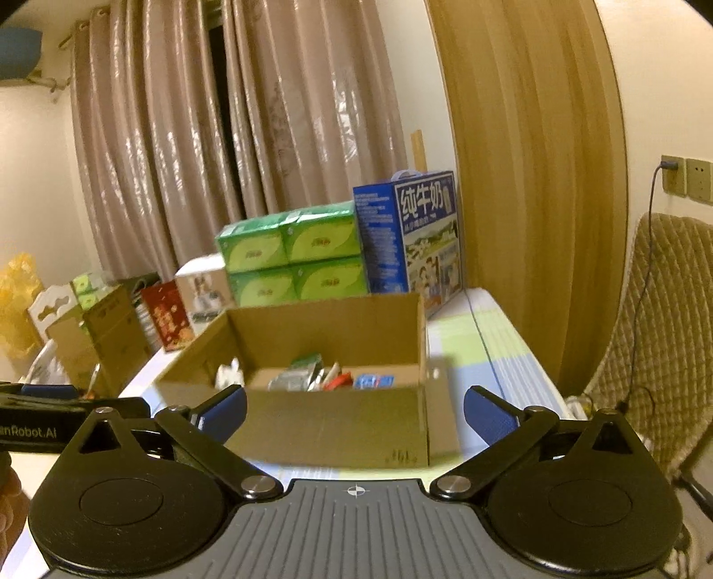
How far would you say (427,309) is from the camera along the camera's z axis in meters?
0.668

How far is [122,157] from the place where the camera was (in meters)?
1.379

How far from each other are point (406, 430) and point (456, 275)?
495 millimetres

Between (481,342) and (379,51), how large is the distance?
55.54 inches

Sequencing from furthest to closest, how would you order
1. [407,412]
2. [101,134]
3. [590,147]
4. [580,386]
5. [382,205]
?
[101,134] > [580,386] > [590,147] > [382,205] > [407,412]

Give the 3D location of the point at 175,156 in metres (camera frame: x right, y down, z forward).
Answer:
(-0.907, -0.770, 1.382)

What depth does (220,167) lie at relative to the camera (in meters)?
1.399

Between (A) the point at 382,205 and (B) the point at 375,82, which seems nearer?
(A) the point at 382,205

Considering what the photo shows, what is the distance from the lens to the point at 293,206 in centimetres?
151.9

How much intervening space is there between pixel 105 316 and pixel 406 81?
1.465 meters

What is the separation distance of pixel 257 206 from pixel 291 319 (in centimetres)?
111.0

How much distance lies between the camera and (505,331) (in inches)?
22.93

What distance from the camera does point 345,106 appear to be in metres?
1.282

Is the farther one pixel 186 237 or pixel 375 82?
pixel 186 237

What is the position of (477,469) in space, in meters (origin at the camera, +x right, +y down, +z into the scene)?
(0.025, 0.033, 0.061)

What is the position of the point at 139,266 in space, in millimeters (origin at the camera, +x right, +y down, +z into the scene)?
(-1273, -253, 1663)

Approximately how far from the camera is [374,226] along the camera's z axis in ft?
1.917

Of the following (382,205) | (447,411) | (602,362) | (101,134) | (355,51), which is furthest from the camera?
(101,134)

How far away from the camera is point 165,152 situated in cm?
137.0

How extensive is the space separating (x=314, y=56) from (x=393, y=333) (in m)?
1.398

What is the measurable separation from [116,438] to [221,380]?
1.463ft

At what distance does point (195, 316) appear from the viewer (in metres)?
0.679

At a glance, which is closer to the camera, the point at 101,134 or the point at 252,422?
the point at 252,422
